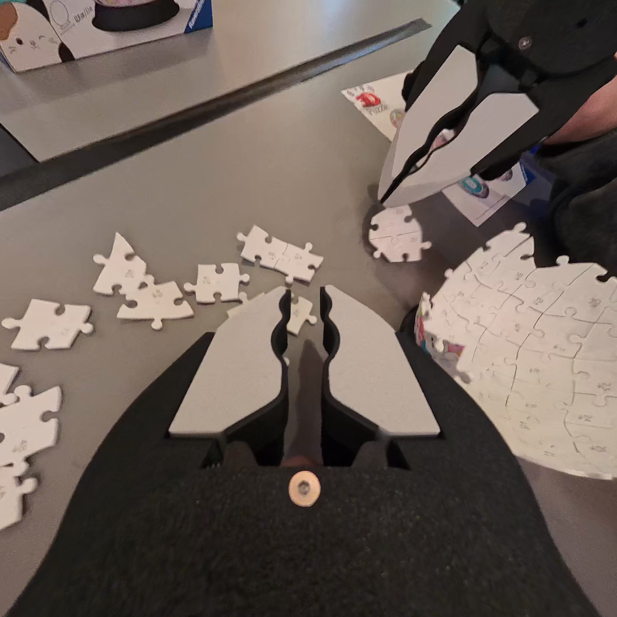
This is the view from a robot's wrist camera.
Looking at this photo, what's the depth of the box seen at 100,30? Measure in millimetres.
=> 218 millimetres
What's the z-distance of the grey tabletop seen at 233,173 from the camera? Measure in millimetres.
=> 215 millimetres
Tell me whether the leaflet seen at 374,100 is closer to the camera than the half-built puzzle ball seen at 534,360. True or false?
=> false
Give the depth of the point at 563,529 relative to the camera. Measure in millimetres.
=> 171 millimetres
What's the depth to the point at 159,54? Measure in millimetres.
=> 245 millimetres
